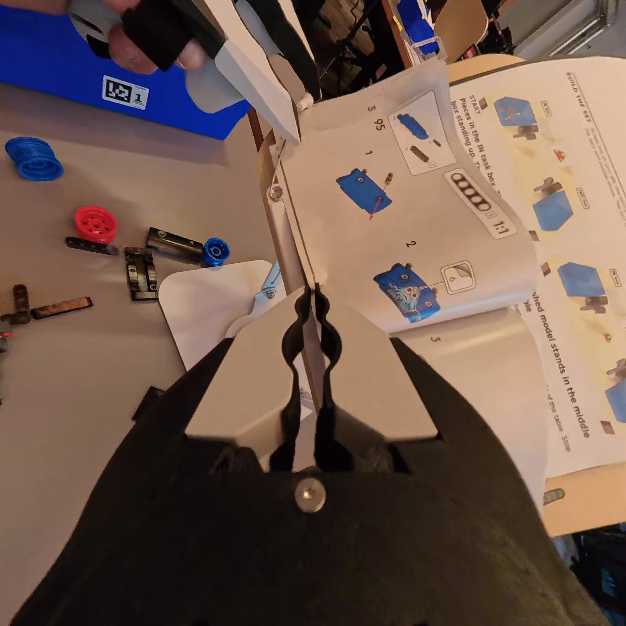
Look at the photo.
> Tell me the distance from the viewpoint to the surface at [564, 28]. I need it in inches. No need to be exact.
Somewhere near 188 inches.
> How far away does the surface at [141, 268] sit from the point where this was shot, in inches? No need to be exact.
The camera is 11 inches from the surface at [141, 268].
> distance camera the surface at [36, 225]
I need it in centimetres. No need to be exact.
Looks like 23 centimetres.
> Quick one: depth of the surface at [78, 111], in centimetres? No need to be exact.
Approximately 28 centimetres.
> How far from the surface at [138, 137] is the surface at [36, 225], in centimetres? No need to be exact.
Approximately 16 centimetres.
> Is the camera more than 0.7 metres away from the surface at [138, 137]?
No
